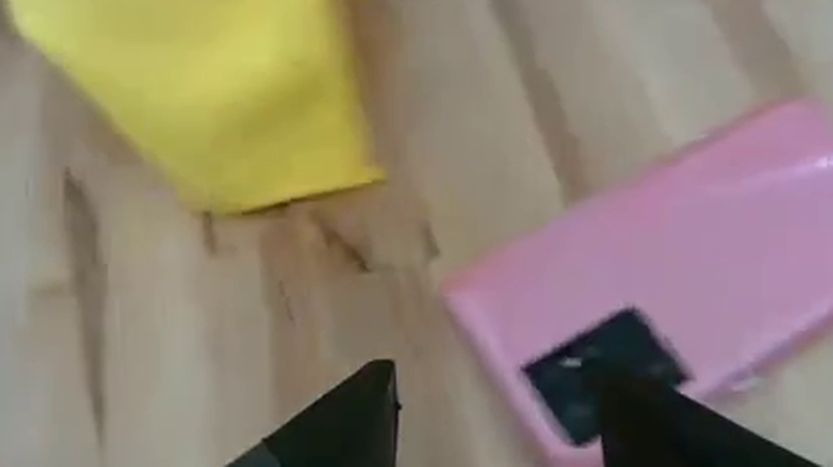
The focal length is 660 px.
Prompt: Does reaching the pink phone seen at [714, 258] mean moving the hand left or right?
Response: right

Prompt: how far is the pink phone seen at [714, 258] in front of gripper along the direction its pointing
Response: 9.8 centimeters

